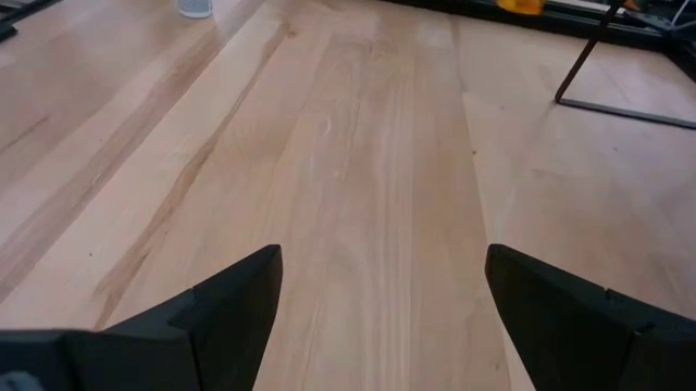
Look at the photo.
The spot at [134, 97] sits 0.27 metres from the camera.
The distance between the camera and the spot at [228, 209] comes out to 0.21 metres.
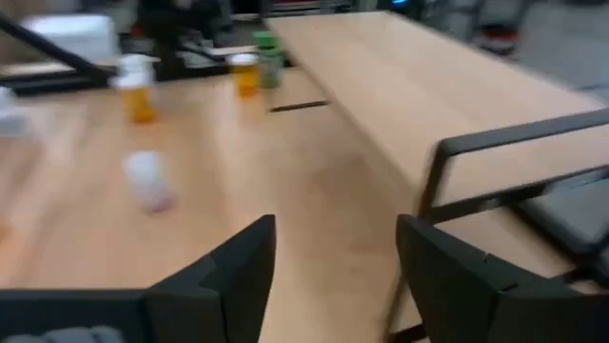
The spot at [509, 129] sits 0.15 metres from the camera.
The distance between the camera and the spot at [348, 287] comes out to 0.27 metres.
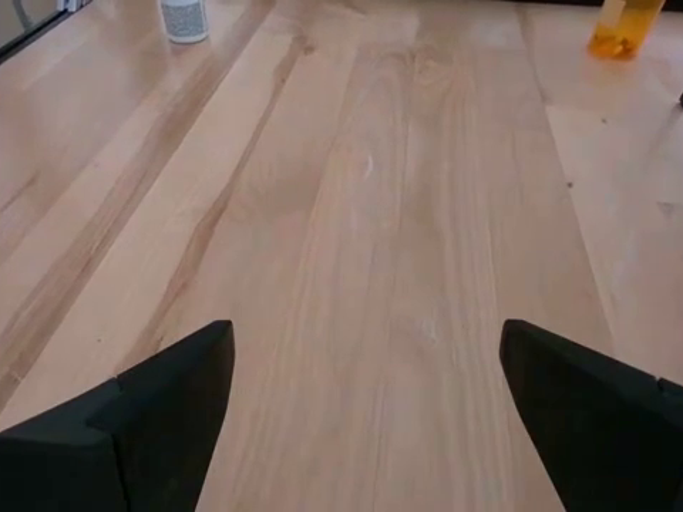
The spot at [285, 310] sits 0.20 metres from the camera.
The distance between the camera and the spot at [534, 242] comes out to 0.24 metres.
